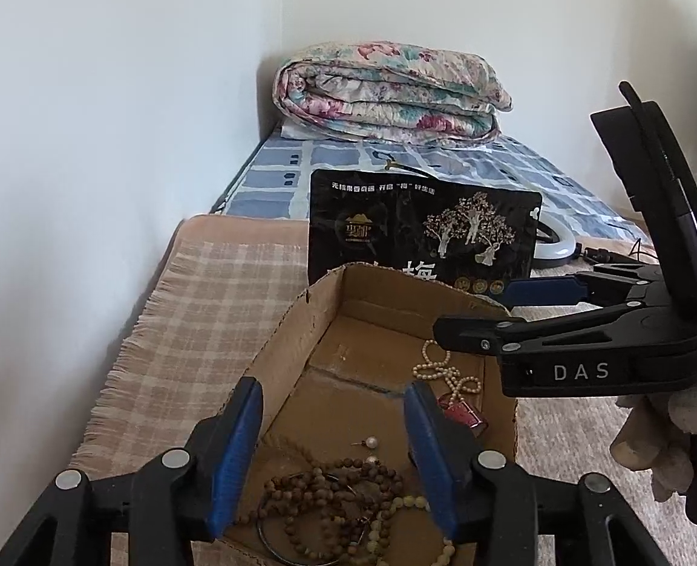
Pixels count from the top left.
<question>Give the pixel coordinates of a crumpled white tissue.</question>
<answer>This photo doesn't show any crumpled white tissue.</answer>
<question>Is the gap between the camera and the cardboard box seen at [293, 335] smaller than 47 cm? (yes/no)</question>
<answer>Yes</answer>
